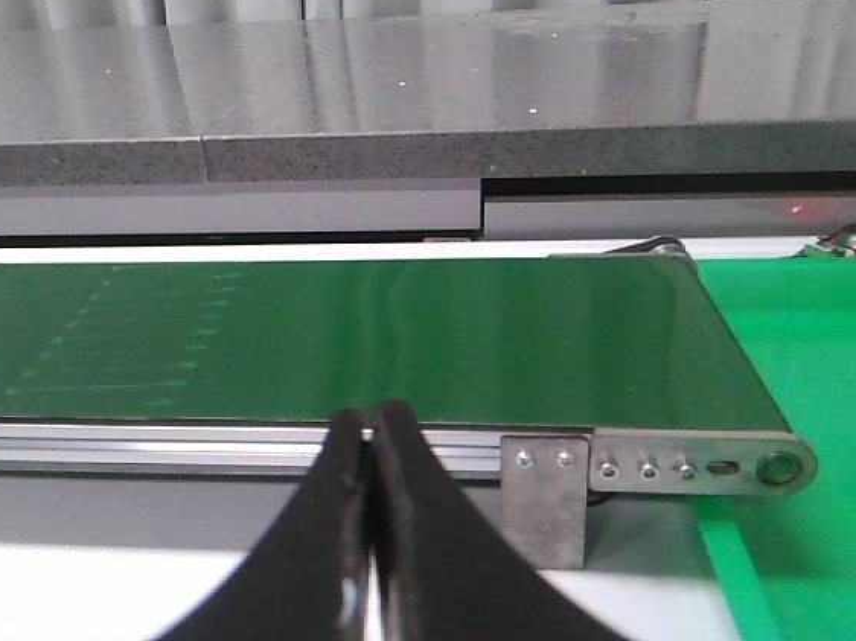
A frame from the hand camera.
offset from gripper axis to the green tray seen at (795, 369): Right by 0.246 m / down by 0.140 m.
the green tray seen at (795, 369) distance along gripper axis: 0.281 m.
